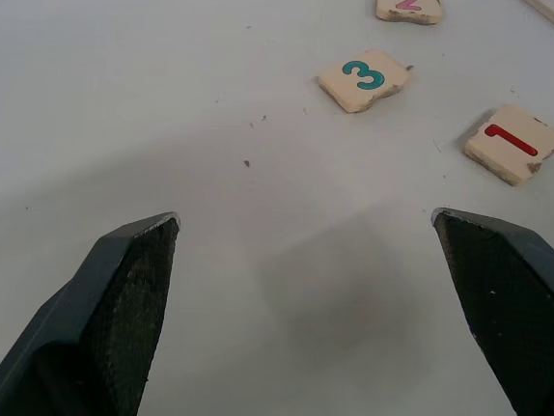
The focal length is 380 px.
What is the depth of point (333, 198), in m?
0.141
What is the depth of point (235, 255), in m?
0.127
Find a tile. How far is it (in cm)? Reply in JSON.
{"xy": [513, 143], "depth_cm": 15.3}
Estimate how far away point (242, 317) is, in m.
0.114
